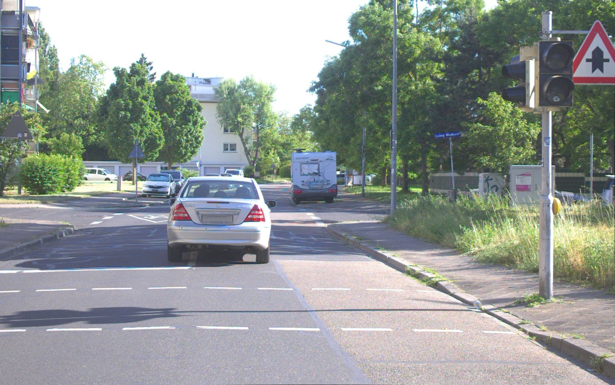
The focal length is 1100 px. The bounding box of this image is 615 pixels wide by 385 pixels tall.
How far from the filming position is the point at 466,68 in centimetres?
4794

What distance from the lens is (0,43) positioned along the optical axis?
59.8 m

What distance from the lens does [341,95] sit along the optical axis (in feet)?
192

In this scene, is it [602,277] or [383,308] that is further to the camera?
[602,277]

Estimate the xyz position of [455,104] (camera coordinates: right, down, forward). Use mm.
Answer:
(6721, -3773, 49347)

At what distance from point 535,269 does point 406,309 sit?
4084mm

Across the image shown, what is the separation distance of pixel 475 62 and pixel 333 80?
8.64m

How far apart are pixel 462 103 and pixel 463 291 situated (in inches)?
1351

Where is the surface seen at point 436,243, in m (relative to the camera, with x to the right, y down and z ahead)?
(2.81, 1.17, 23.46)

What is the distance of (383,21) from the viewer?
53.8 m

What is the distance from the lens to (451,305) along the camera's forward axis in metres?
13.2

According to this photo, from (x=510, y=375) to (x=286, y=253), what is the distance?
12489 mm

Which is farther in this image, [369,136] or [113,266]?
[369,136]

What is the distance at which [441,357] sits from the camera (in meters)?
9.35

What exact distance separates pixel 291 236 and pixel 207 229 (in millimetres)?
10561

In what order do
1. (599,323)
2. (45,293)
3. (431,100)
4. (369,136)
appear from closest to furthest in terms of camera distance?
(599,323) < (45,293) < (431,100) < (369,136)

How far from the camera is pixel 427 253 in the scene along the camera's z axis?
68.8ft

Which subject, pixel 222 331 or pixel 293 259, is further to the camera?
pixel 293 259

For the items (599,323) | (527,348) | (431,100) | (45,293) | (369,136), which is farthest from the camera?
(369,136)

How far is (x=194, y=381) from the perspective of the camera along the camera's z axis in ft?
26.2

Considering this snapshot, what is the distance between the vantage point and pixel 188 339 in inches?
394

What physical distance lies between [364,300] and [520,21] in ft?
113

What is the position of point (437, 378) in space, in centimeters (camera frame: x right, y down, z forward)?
(102, 145, 846)
